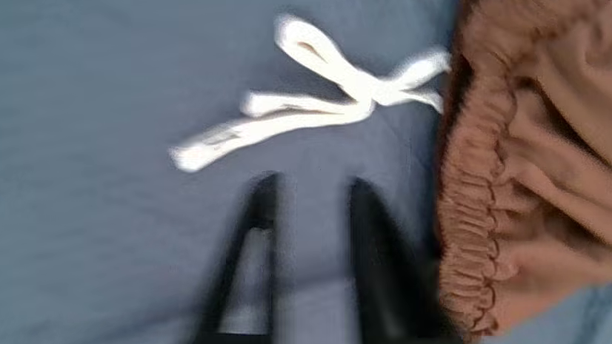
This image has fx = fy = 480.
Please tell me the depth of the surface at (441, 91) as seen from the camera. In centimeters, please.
26.7
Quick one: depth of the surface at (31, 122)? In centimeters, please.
18.2
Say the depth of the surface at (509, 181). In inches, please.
11.0
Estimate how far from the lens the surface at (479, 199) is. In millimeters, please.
272
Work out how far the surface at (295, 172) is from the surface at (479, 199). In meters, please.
0.104
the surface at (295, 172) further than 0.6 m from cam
No
